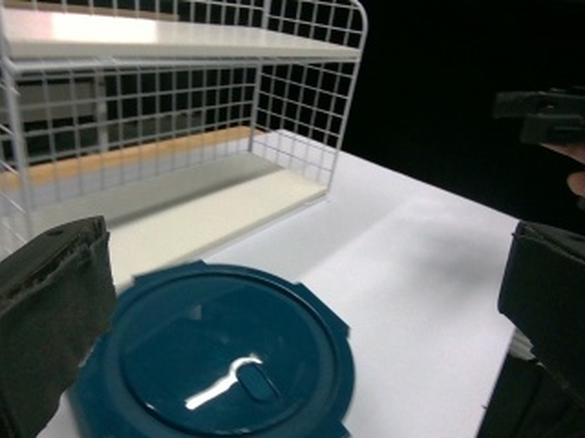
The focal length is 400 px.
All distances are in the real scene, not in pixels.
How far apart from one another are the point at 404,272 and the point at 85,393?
342 millimetres

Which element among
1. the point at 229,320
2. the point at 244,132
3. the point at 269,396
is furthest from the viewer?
the point at 244,132

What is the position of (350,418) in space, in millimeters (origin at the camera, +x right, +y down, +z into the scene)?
(38, 135, 269)

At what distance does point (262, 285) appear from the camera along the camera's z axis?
0.887ft

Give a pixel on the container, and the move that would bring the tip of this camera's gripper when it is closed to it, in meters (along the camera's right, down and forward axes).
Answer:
(220, 360), offset (-0.041, 0.067, 0.093)

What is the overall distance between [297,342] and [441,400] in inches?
5.60

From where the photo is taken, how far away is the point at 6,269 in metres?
0.063

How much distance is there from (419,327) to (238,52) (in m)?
0.288

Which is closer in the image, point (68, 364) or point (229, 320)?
point (68, 364)

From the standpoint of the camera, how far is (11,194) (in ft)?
1.368

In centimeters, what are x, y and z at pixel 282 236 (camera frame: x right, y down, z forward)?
(-1.2, 2.0, 45.9)

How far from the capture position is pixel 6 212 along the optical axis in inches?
14.81

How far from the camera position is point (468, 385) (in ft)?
1.036

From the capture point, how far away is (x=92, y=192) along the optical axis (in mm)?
445

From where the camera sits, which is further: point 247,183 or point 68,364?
point 247,183

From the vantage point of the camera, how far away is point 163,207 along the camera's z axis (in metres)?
0.439

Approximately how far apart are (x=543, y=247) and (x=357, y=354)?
26.3 centimetres

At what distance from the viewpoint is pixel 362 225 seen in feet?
1.707
